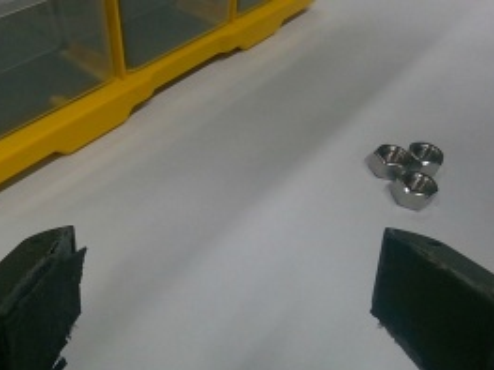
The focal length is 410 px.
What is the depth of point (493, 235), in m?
0.230
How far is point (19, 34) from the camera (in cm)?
21.1
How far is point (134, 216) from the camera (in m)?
0.235
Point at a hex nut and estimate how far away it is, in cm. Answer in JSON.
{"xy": [414, 188], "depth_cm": 24.1}
